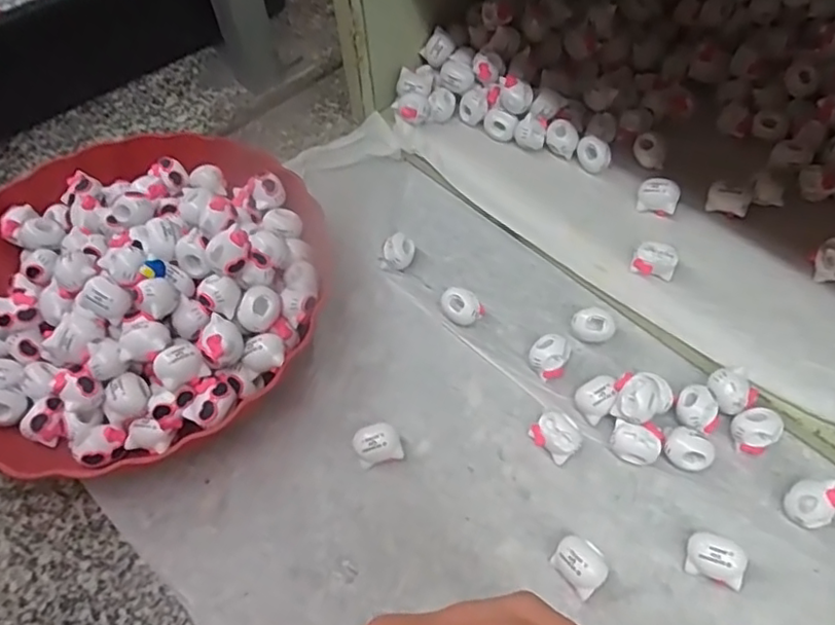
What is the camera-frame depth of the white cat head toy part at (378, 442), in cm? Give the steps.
Edges: (354, 450), (400, 438)
True size across the line of sight ≈ 2.7 cm
Apparent size = √((400 − 354)² + (450 − 438)²) = 48 px
Focal length ≈ 630 px
Distance from the camera = focal length × true size / apparent size = 630 × 2.7 / 48 = 35.4 cm
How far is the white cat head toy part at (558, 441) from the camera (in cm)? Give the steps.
Edges: (538, 417), (575, 452)
True size across the line of sight ≈ 2.8 cm
Apparent size = √((575 − 538)² + (452 − 417)²) = 51 px
Distance from the camera = focal length × true size / apparent size = 630 × 2.8 / 51 = 34.6 cm
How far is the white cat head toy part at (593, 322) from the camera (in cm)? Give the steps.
Edges: (570, 325), (615, 325)
True size across the line of sight ≈ 2.8 cm
Apparent size = 615 − 570 = 45 px
Distance from the camera = focal length × true size / apparent size = 630 × 2.8 / 45 = 39.2 cm
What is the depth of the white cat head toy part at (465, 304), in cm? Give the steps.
Edges: (446, 289), (473, 323)
True size across the line of sight ≈ 2.8 cm
Apparent size = √((473 − 446)² + (323 − 289)²) = 43 px
Distance from the camera = focal length × true size / apparent size = 630 × 2.8 / 43 = 41.0 cm
